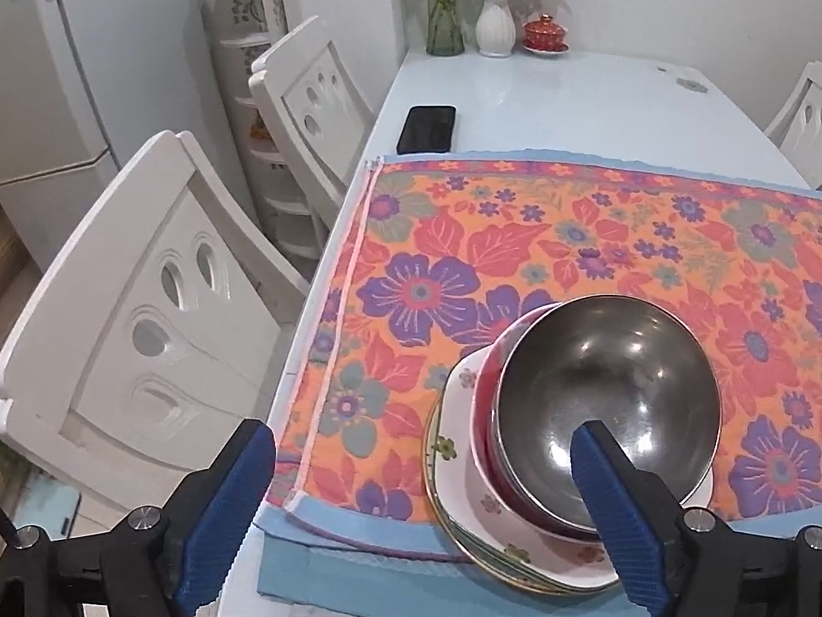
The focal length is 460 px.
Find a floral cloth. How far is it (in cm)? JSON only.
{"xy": [645, 254], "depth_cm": 45.3}
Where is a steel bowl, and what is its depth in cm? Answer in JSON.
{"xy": [609, 394], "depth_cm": 22.0}
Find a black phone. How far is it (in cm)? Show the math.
Position in the image: (425, 128)
Edge pixels: (401, 130), (453, 130)
Size in pixels = 453 - 401 = 52 px
True size: about 8.0 cm
Depth = focal length * true size / size in pixels = 460 * 8.0 / 52 = 70.8 cm
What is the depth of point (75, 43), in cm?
57.8
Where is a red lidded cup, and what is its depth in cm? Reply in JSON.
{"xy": [547, 31], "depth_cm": 89.3}
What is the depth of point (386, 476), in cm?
30.5
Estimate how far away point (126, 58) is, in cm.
73.6
